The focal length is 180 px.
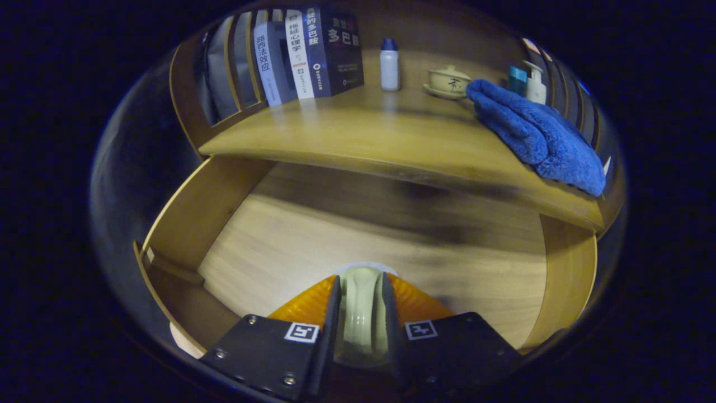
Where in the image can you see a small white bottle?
(390, 64)

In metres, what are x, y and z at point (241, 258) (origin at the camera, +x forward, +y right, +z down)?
(0.217, -0.178, 0.084)

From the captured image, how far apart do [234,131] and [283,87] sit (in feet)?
0.448

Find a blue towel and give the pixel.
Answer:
[537, 134]

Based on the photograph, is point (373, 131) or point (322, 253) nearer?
point (373, 131)

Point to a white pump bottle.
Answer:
(536, 84)

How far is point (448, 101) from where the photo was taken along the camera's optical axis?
0.748 feet

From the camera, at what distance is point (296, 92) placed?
25.8 centimetres

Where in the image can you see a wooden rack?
[187, 89]

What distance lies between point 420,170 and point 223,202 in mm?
298

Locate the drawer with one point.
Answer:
(184, 224)

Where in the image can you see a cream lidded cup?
[448, 81]

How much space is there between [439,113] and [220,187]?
0.330 meters

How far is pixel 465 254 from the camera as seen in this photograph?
0.198 metres

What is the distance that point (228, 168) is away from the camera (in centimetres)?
22.4

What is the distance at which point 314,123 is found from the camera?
6.39 inches

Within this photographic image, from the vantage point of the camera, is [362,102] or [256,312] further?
[362,102]

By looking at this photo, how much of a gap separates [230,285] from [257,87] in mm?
373

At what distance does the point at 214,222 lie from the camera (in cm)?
23.1

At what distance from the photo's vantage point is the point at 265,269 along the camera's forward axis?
0.677 feet

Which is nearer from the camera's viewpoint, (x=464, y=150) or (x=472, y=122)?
(x=464, y=150)

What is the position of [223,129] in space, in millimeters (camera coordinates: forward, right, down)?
(193, -215, -142)

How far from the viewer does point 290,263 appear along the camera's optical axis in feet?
0.691
